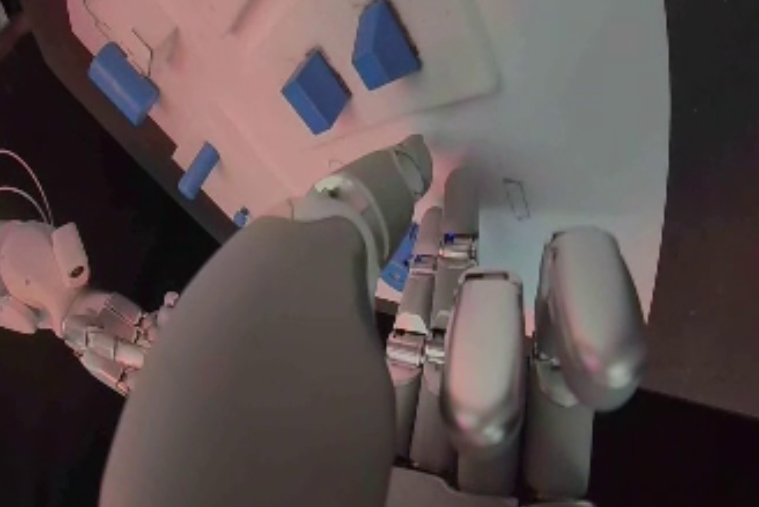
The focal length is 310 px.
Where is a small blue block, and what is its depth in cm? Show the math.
Location: (380, 54)
Endpoints: (363, 13), (394, 80)
Size in the image = √((394 - 363)² + (80 - 13)²) = 74 px
True size ≈ 2.0 cm
Depth = focal length × true size / size in the image = 310 × 2.0 / 74 = 8.4 cm
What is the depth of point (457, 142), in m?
0.114
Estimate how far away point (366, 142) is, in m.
0.144
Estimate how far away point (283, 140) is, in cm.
17.9
